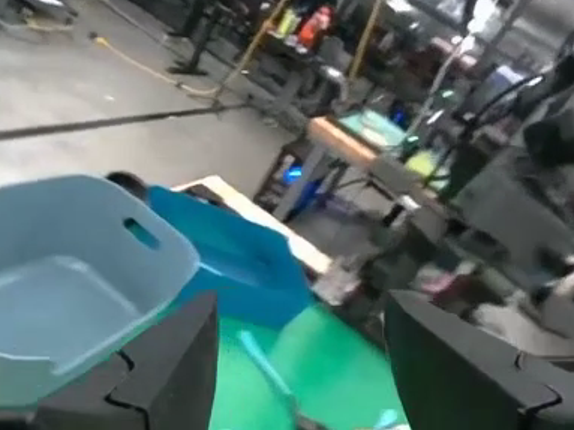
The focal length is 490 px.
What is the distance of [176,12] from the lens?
5.068 m

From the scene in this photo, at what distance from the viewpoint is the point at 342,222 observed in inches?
119.96

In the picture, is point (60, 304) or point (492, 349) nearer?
point (492, 349)

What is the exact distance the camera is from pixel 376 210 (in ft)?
11.086

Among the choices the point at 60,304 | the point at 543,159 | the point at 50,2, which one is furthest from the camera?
the point at 50,2

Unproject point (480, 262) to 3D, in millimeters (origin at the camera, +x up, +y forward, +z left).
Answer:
(-35, 355, -138)

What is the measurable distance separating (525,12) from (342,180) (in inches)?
100.27

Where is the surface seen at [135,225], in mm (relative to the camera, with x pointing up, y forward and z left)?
(-13, 585, 186)

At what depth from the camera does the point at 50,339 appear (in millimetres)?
479

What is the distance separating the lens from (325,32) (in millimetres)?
4024

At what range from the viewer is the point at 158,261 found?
1.840ft

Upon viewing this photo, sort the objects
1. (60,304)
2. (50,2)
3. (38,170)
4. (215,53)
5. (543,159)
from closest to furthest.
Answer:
(543,159) → (60,304) → (38,170) → (50,2) → (215,53)

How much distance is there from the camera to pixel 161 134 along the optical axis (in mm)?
3162

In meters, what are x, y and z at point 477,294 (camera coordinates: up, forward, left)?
(-0.058, 0.362, -0.139)

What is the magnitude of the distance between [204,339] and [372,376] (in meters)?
0.700

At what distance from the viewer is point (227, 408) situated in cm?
53.7

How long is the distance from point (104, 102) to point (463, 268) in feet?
10.321

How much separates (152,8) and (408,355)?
5.688 m

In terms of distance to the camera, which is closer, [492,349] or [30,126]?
[492,349]

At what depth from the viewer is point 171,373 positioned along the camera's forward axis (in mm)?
66

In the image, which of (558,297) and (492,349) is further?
(558,297)

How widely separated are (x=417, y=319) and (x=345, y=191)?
325.5cm

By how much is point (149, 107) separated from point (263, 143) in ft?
3.367
